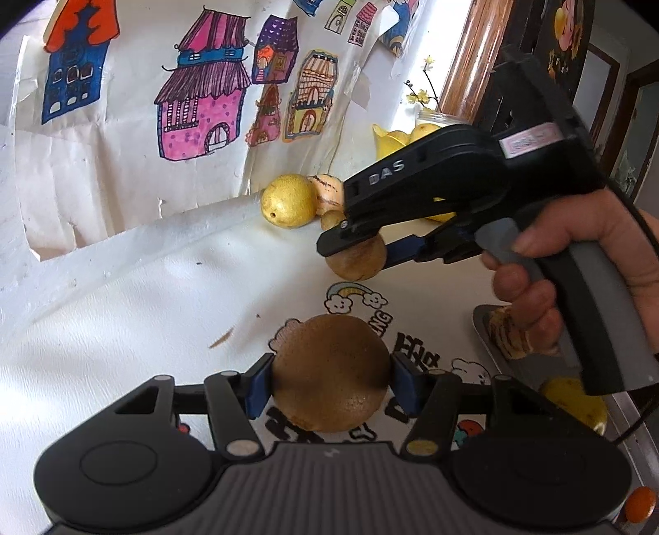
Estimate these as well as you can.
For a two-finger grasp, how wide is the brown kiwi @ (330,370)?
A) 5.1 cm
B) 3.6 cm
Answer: A) 5.1 cm
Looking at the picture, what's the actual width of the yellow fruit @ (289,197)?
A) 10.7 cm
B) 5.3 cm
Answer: B) 5.3 cm
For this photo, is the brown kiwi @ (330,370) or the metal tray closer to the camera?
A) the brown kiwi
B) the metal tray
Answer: A) the brown kiwi
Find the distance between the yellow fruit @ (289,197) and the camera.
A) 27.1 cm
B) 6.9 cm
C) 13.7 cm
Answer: A) 27.1 cm
